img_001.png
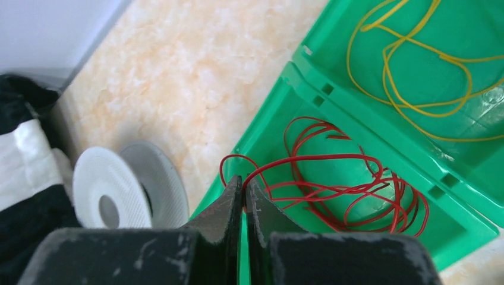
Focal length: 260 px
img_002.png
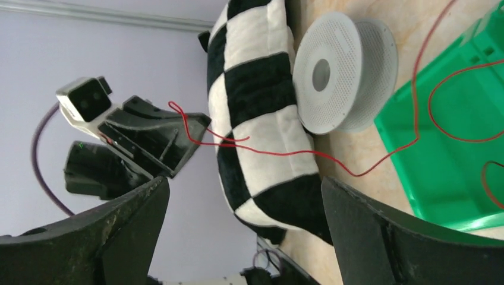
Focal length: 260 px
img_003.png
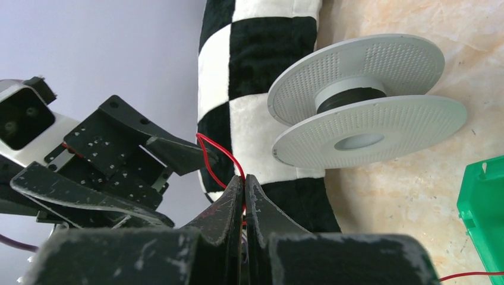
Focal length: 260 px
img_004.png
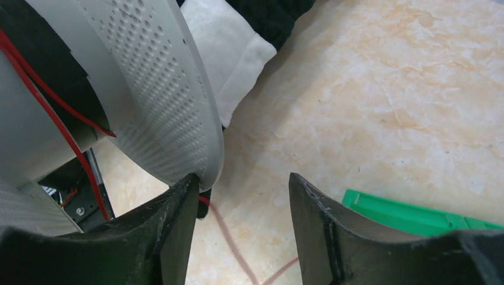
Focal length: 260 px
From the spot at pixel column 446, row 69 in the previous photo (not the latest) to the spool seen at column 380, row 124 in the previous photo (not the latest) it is 0.16 meters.
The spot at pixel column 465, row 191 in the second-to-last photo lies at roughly 0.23 meters from the camera.
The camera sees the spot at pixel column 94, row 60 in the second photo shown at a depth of 0.78 meters.
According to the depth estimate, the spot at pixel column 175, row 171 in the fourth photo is 0.15 meters from the camera.
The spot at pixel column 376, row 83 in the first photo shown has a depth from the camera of 0.22 meters.
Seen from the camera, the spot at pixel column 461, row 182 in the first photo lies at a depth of 0.14 meters.
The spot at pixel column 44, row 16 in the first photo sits 0.39 meters from the camera.
